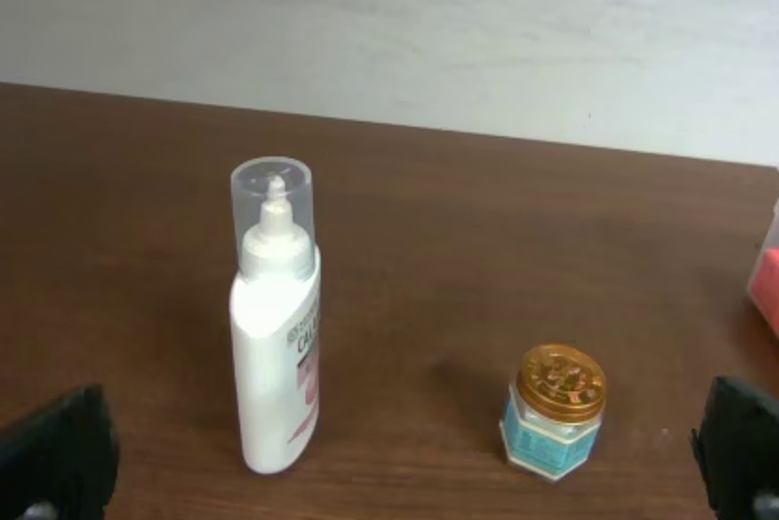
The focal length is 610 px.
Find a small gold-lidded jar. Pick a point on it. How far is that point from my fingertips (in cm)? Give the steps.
Where the fingertips would meet: pixel (409, 413), depth ≈ 9.5 cm
Small gold-lidded jar: pixel (550, 424), depth ≈ 26.4 cm
Forward = object depth - fingertip depth = 26.4 - 9.5 = 16.9 cm
Right of the fingertips ≈ 6.0 cm
Down from the fingertips ≈ 6.5 cm
Total distance = sqrt(forward^2 + right^2 + down^2) = sqrt(16.9^2 + 6.0^2 + 6.5^2) = 19.1 cm
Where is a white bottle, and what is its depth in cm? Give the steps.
Position in the image: (276, 282)
Opposite edges: (231, 315), (317, 316)
Apparent size = sqrt((317 - 231)^2 + (316 - 315)^2) = 86 px
Physical size ≈ 3.4 cm
Depth = focal length * physical size / apparent size = 610 * 3.4 / 86 = 24.1 cm
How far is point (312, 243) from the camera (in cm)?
23.8
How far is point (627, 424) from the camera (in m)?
0.32
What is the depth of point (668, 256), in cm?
46.1
